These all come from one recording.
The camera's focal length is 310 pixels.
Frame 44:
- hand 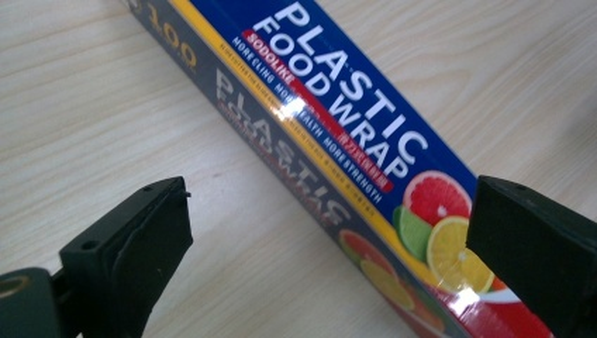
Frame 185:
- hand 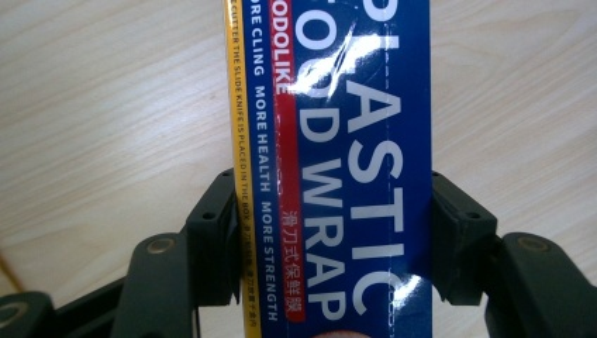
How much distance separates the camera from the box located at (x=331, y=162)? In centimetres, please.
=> 8.0
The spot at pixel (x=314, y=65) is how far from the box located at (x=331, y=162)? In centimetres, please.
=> 2.5
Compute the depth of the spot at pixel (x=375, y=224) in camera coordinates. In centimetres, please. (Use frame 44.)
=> 11.3
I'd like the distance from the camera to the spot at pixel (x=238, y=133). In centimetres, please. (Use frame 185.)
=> 7.9
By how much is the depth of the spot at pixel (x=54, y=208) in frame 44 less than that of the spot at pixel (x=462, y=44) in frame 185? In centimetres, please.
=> 4.5
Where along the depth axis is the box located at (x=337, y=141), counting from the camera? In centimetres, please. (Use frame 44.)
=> 11.6
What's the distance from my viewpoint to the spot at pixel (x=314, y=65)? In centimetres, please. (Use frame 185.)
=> 7.7
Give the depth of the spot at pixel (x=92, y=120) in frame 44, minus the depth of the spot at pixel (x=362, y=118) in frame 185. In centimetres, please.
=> 6.7
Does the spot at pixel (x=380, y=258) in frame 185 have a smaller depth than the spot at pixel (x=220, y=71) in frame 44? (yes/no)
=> yes
